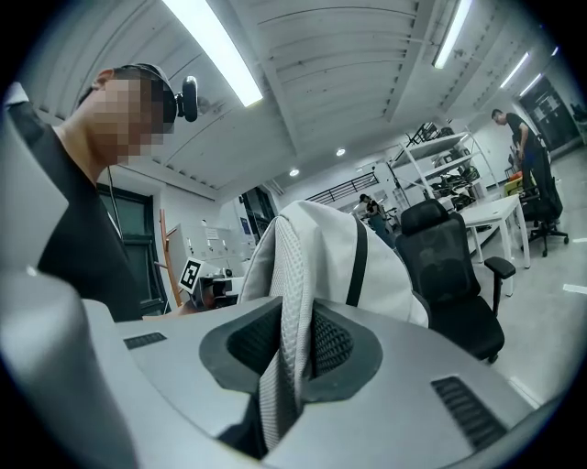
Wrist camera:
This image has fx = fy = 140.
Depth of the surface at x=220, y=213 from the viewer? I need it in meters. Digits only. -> 2.754
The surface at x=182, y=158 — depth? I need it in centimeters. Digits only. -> 154.4
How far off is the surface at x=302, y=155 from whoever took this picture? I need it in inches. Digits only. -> 90.5
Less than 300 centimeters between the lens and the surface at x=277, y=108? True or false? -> true
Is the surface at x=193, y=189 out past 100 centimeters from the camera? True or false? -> true
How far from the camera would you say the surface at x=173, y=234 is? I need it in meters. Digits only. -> 1.305
